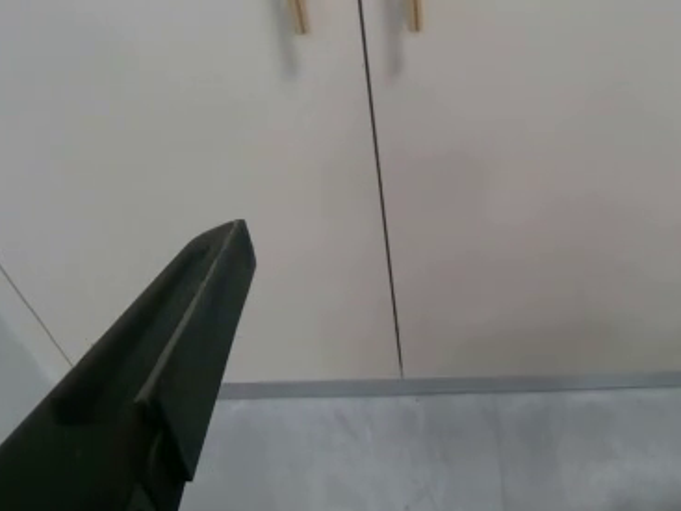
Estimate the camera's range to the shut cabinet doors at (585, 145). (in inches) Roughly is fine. 19 in
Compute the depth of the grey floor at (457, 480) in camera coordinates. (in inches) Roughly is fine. 28 in
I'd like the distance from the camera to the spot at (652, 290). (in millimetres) 581 mm
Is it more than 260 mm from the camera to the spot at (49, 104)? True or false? True
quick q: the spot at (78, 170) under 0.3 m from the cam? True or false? False
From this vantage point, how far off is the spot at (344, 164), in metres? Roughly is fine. 0.52 m
